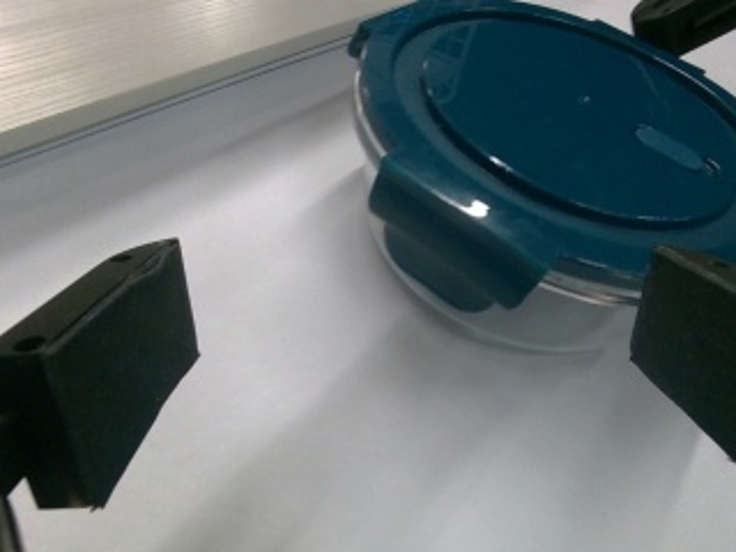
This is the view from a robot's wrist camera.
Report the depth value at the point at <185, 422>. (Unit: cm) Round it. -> 15
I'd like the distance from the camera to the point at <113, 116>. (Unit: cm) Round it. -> 21
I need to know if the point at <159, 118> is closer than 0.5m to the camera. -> Yes.
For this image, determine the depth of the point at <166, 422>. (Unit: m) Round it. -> 0.15
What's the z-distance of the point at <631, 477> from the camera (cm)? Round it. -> 16
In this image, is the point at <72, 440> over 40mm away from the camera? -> Yes.
